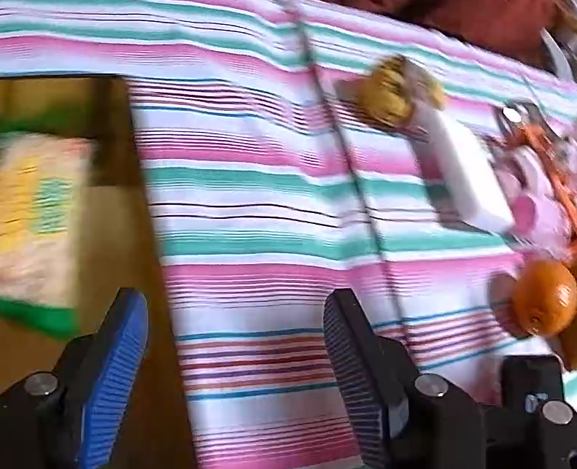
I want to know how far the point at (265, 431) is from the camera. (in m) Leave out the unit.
0.203
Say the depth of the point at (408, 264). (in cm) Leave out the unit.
28.3
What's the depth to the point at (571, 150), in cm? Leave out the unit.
33.1
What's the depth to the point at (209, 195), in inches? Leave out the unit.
10.1
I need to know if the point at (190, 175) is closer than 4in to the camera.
nope
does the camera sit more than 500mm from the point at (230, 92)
nope
